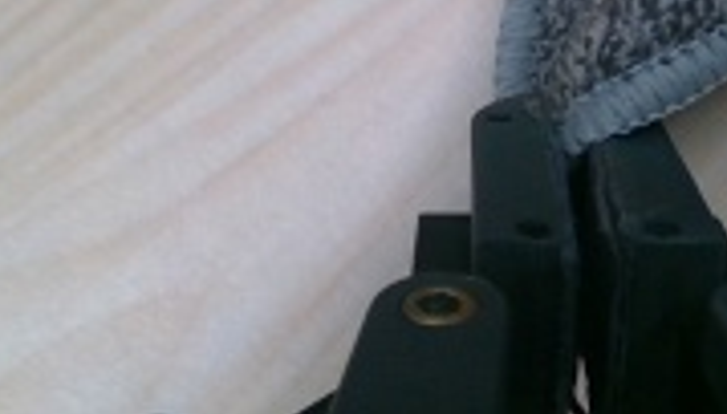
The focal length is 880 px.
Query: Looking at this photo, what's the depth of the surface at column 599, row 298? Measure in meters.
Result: I'd estimate 0.083 meters.
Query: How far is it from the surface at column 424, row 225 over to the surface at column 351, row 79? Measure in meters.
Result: Close to 0.064 meters.
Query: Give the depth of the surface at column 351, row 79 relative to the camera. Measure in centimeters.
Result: Close to 15.4 centimeters.
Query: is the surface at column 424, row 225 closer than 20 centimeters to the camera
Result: yes
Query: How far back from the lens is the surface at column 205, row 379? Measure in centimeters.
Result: 13.8 centimeters.
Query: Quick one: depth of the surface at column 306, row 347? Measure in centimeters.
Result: 13.7 centimeters.
